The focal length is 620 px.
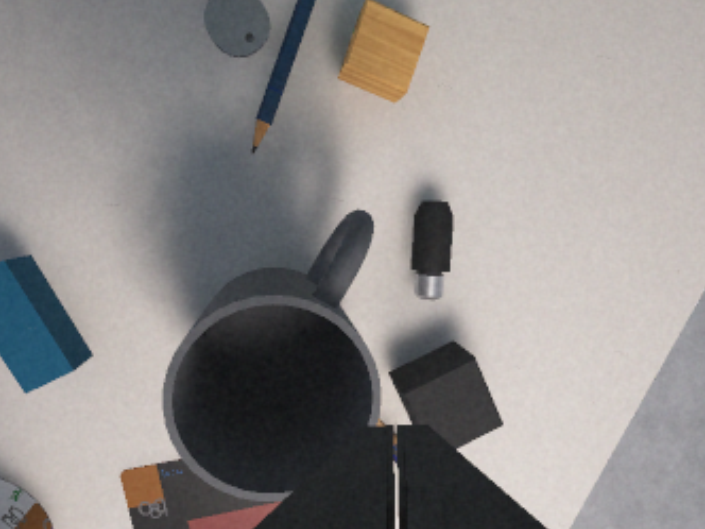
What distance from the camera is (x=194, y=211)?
0.295m

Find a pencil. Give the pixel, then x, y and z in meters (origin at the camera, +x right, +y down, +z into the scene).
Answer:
(287, 52), at (-0.027, -0.092, 0.288)

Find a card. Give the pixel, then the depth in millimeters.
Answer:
(185, 515), 305 millimeters

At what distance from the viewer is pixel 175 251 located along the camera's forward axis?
296 mm

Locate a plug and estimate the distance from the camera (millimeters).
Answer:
(432, 247), 290 millimeters

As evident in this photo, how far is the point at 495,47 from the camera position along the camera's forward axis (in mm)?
305

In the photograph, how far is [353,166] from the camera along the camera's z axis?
302 millimetres

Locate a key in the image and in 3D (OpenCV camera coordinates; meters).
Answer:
(228, 9), at (-0.052, -0.108, 0.286)

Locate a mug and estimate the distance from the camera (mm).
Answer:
[274,374], 301 mm

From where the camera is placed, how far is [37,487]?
0.297 meters

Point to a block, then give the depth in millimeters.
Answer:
[446, 394], 277 millimeters
